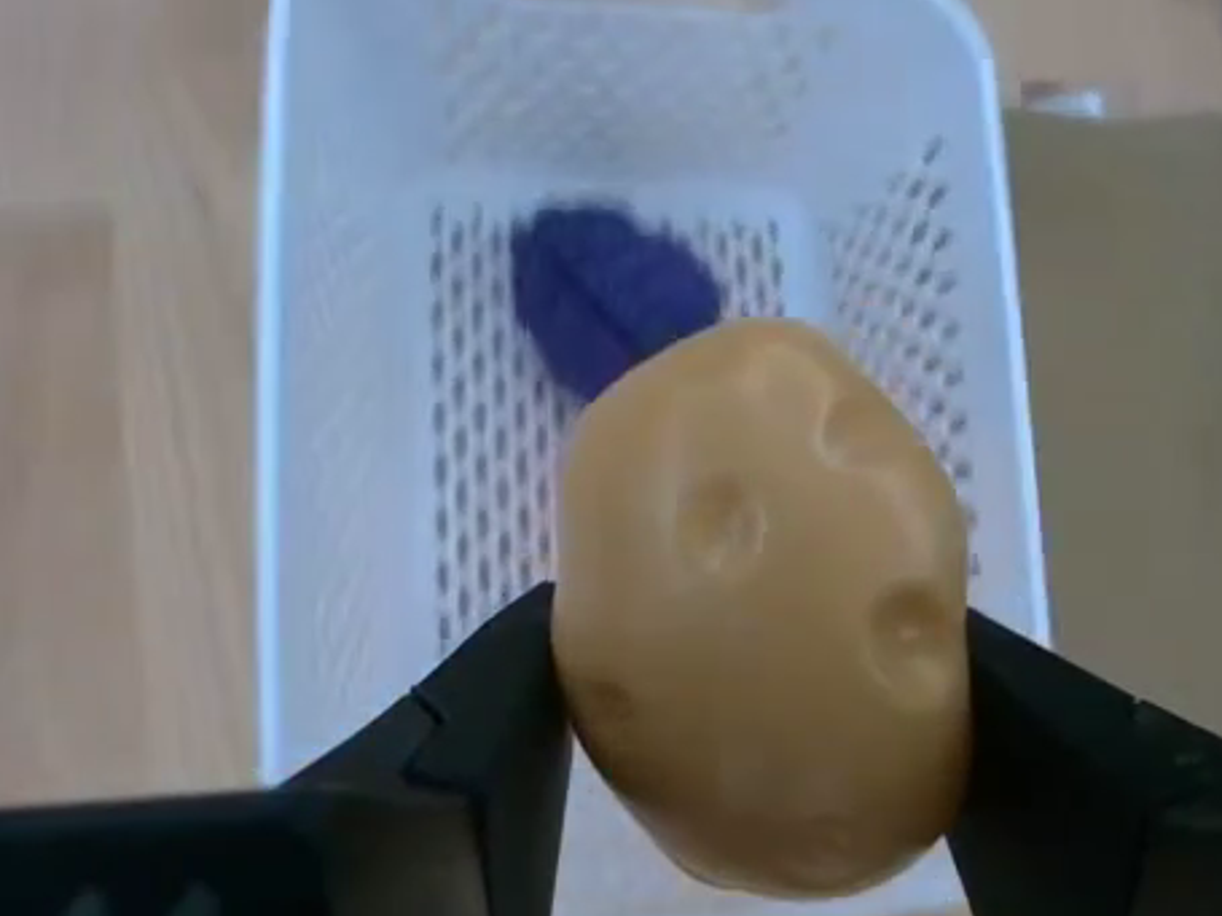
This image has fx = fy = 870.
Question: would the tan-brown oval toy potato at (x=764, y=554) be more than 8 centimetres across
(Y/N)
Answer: N.

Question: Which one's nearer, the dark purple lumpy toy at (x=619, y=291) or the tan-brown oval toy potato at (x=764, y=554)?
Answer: tan-brown oval toy potato

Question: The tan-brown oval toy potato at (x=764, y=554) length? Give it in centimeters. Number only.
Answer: 6

